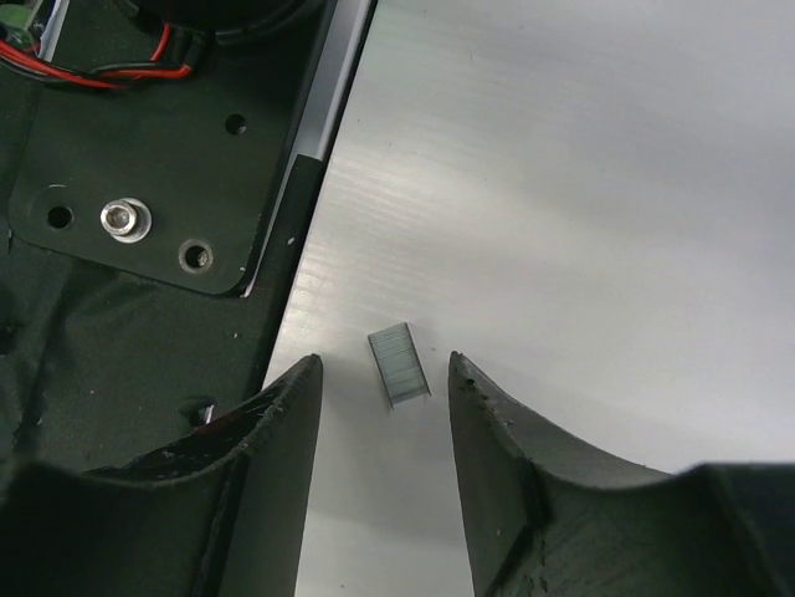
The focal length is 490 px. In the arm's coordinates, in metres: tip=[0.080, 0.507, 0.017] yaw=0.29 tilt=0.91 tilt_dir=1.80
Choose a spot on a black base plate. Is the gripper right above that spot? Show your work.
Black base plate: at (196, 148)
Where the gripper would land: (384, 367)
Offset right in the image ≈ -0.056 m
Offset up in the image ≈ 0.065 m
Image right, in the arm's axes = (cos(yaw), sin(yaw)) = (cos(0.29), sin(0.29)) = (0.958, 0.286)
Image up, in the arm's axes = (-sin(yaw), cos(yaw)) = (-0.286, 0.958)
Move = offset right · image right + offset up · image up = -0.056 · (0.958, 0.286) + 0.065 · (-0.286, 0.958) = (-0.072, 0.046) m
Goal = tip + move = (0.080, 0.507) + (-0.072, 0.046) = (0.008, 0.553) m
Length of the move = √((-0.072)² + 0.046²) = 0.085 m
Lined up (within 0.02 m)? 0.085 ≥ 0.02, so no
